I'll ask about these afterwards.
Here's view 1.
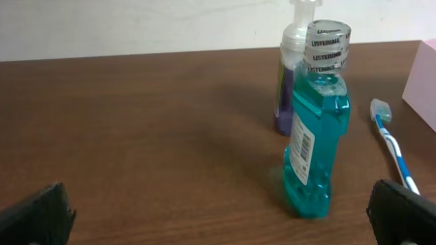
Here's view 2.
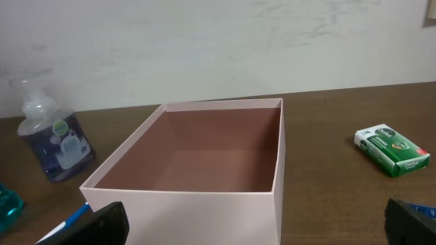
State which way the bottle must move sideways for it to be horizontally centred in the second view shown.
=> right
